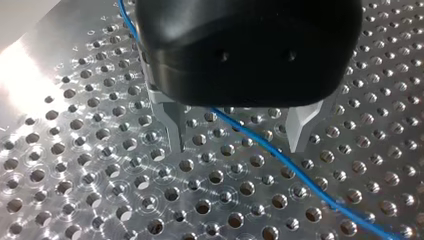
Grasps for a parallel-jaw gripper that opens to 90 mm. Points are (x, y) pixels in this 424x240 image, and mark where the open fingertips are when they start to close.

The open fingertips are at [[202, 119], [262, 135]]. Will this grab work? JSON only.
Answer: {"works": false, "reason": "slips"}

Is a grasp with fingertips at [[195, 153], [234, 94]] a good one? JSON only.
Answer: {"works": true}

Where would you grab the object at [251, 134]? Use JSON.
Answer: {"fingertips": [[227, 145], [245, 114]]}

